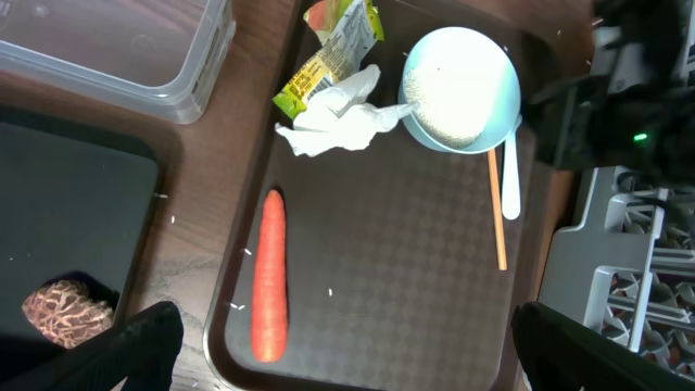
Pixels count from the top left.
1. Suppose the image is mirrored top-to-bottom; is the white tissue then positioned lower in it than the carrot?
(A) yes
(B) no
A
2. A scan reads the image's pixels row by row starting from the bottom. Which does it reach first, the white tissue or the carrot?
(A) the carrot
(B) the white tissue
A
